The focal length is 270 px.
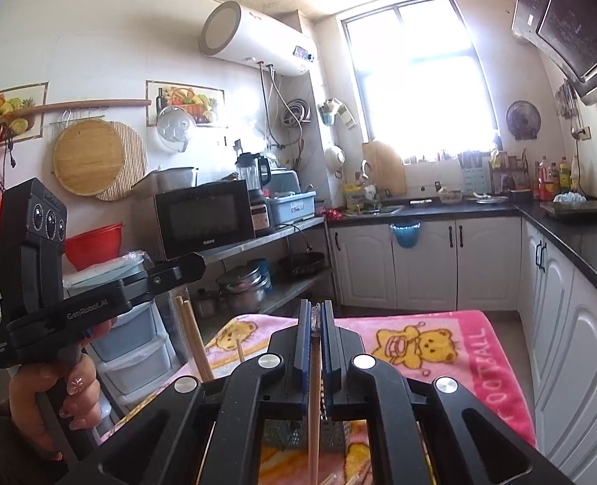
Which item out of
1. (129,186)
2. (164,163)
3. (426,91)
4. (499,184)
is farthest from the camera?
(426,91)

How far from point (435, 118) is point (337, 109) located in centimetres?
81.4

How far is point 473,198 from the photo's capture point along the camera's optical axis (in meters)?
1.540

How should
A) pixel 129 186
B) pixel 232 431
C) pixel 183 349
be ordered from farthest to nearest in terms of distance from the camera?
pixel 129 186 → pixel 183 349 → pixel 232 431

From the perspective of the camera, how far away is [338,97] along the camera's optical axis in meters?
2.096

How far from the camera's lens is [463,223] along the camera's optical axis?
4.251ft

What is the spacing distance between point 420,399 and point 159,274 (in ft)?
0.528

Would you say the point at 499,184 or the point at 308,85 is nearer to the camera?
the point at 499,184

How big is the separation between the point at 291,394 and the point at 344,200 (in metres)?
2.230

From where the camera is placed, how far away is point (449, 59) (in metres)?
1.549

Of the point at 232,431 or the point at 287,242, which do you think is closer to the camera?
the point at 232,431

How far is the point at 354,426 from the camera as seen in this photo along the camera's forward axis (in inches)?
14.72

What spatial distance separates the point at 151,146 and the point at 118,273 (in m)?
0.766

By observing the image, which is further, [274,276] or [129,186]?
[274,276]

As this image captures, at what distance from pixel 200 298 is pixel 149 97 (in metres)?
1.130

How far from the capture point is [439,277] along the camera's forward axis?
1.451m

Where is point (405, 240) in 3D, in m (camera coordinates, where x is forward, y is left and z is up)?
(1.464, -0.619, 0.012)

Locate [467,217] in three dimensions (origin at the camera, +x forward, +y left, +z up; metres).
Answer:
(1.276, -0.937, 0.144)

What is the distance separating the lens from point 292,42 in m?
1.516

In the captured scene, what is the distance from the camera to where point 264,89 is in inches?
67.70

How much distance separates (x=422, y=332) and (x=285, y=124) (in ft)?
5.977

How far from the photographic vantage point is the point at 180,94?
4.261ft

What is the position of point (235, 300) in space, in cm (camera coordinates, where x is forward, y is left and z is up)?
(123.2, 30.1, -27.3)
